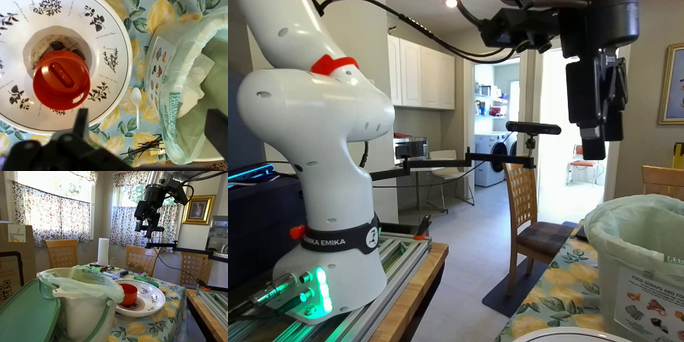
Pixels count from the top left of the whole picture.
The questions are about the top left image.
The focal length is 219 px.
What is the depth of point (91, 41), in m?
0.493
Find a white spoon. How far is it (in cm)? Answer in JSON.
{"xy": [136, 99], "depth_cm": 59.0}
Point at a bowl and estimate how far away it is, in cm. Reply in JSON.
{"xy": [61, 82], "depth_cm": 51.0}
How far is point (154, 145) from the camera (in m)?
0.675
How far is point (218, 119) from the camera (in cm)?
14.2
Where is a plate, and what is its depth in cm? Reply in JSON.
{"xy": [107, 19], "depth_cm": 44.4}
